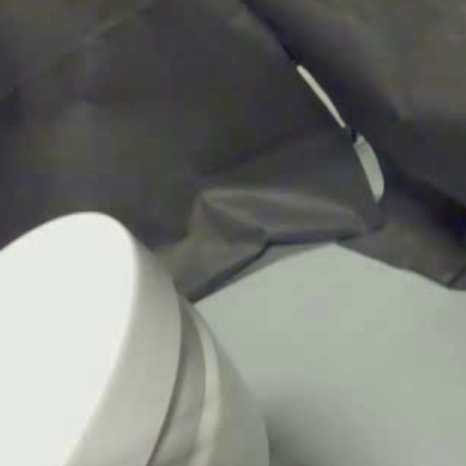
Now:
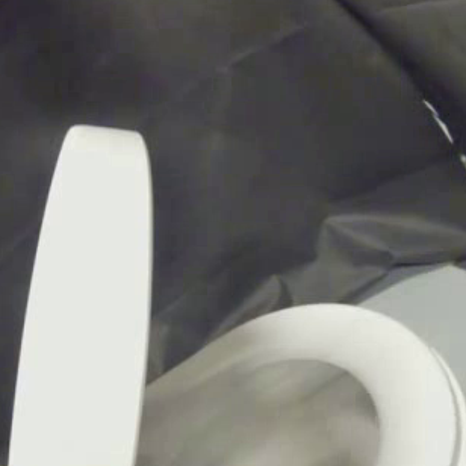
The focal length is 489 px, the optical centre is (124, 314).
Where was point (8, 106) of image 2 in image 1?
out of view
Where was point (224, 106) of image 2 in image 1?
[84, 76]
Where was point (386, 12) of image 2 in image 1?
out of view
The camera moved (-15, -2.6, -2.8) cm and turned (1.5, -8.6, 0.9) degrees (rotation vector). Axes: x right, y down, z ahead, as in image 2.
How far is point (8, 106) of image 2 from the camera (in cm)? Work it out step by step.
In image 1: out of view, so can't triangulate
Estimated depth ≈ 76.9 cm
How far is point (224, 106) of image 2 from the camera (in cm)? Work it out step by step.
In image 1: (84, 76)
Lens distortion: too large to triangulate
Estimated depth ≈ 83.4 cm
